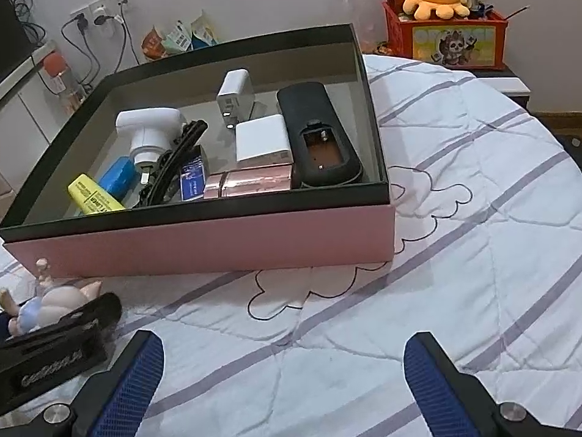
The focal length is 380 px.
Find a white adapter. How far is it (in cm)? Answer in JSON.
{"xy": [259, 139], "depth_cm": 27.3}
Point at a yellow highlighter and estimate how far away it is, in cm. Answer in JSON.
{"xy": [90, 197], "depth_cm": 26.9}
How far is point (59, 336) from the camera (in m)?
0.159
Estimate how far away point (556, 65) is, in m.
1.045
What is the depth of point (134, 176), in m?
0.316
